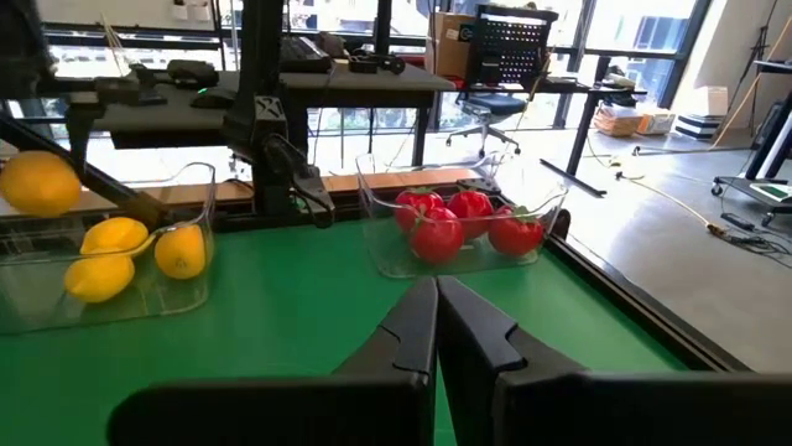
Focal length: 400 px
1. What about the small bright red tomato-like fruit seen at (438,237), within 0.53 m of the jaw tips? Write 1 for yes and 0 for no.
1
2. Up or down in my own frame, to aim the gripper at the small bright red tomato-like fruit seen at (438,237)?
down
